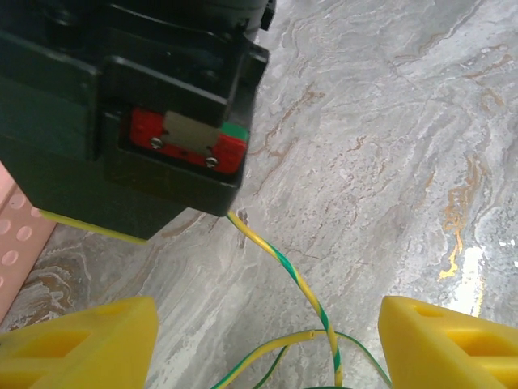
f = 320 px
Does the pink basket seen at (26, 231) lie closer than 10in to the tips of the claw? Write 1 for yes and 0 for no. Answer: 1
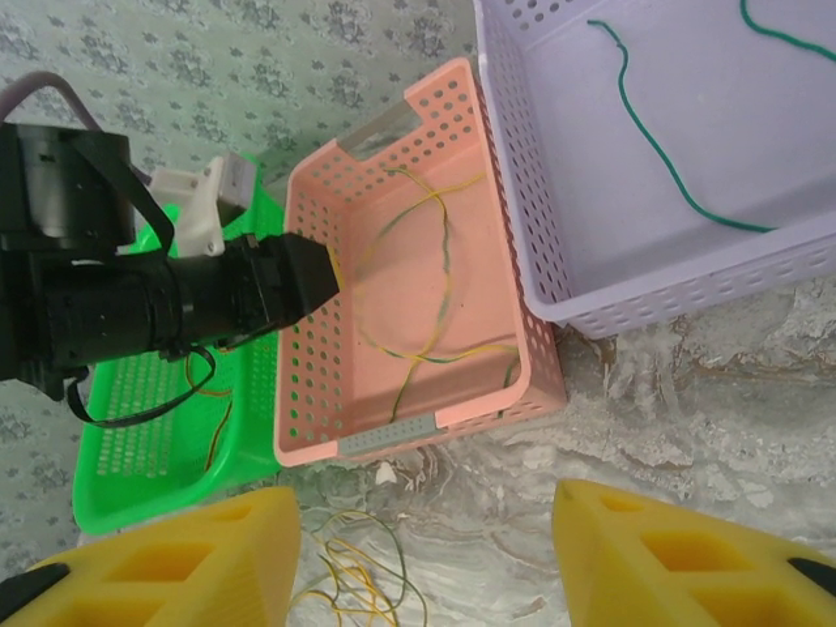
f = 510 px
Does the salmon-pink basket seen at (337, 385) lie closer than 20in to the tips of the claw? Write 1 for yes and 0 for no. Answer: 1
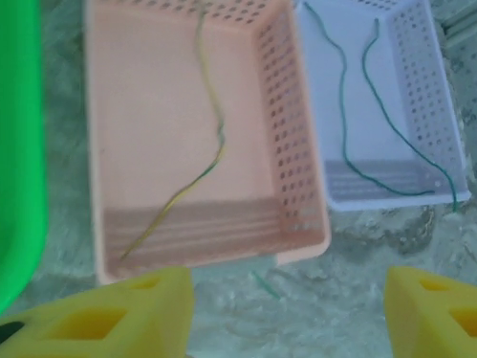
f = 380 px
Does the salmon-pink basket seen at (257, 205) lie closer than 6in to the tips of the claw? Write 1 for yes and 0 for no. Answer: 0
